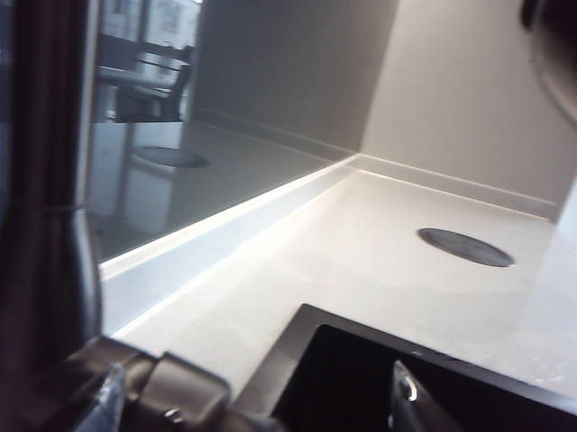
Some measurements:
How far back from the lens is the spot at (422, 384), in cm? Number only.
34
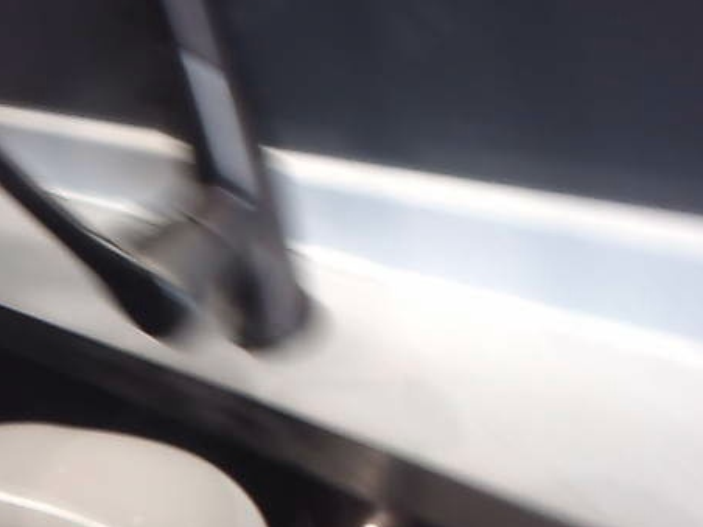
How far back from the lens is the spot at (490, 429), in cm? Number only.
30
